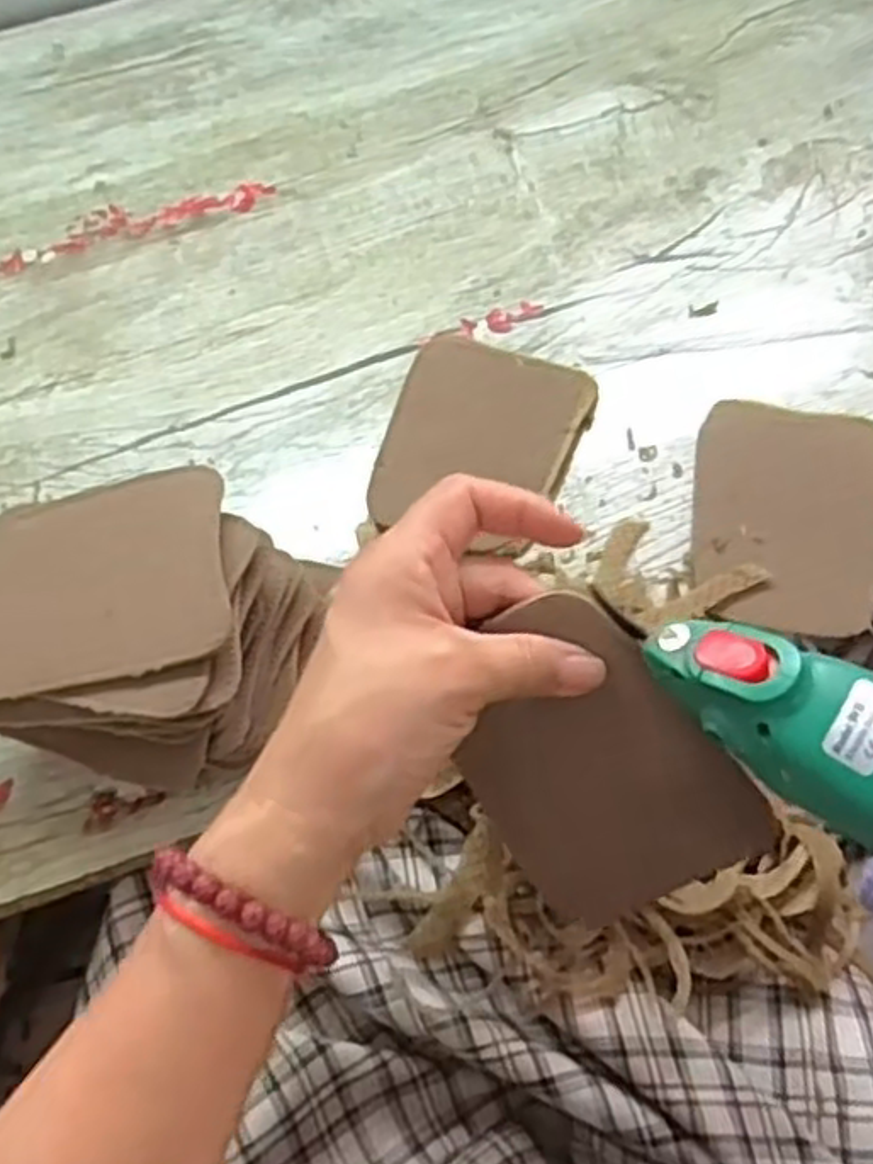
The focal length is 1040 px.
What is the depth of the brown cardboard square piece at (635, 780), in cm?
35.7
